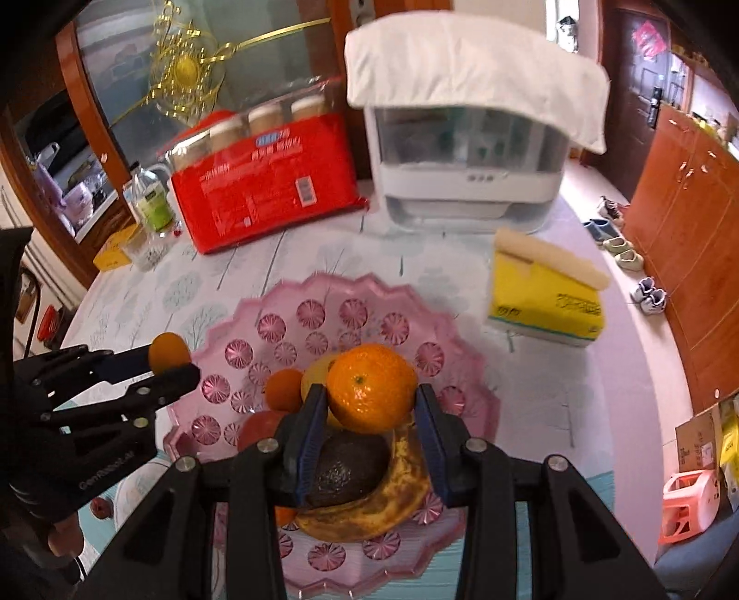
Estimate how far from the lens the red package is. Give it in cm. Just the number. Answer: 36.3
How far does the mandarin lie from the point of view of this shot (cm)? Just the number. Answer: 10.9
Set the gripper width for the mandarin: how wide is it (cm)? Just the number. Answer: 3.8
